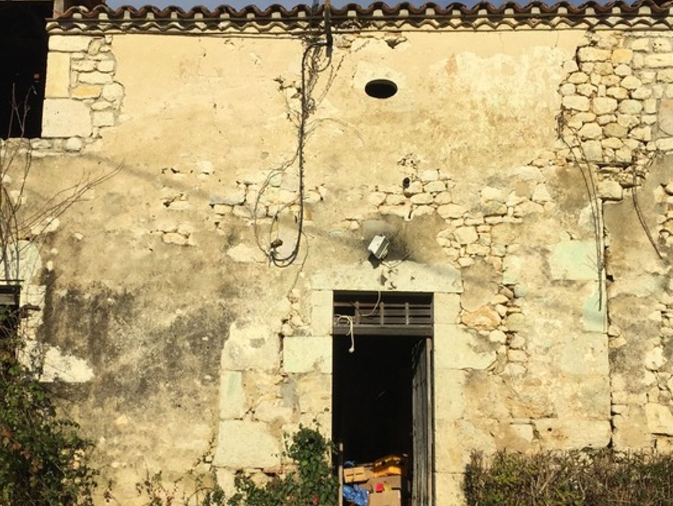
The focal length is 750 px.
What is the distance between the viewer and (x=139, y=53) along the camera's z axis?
7.99 metres

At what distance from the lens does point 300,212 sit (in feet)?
24.9

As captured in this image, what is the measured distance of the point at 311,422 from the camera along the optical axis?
712 cm

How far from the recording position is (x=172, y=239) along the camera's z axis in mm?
7489

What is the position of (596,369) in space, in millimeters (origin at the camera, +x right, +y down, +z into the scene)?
(2456, 1112, 7310)

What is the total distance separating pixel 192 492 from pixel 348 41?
4836mm

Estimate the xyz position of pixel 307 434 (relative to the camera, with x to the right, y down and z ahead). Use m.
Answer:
(-0.28, 1.71, 7.02)

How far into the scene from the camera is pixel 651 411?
7.26 m

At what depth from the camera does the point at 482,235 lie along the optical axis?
25.0 ft

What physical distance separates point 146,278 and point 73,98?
6.91 feet

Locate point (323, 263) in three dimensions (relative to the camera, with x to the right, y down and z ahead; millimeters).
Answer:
(-135, 109, 7476)

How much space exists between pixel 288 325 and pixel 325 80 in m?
2.60

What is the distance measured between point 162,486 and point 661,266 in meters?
5.25

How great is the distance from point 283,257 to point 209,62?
2.27m

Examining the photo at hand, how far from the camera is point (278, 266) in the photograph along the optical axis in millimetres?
7451

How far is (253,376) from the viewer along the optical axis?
23.6 ft

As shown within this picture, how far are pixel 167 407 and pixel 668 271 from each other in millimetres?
5008

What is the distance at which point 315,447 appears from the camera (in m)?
7.01
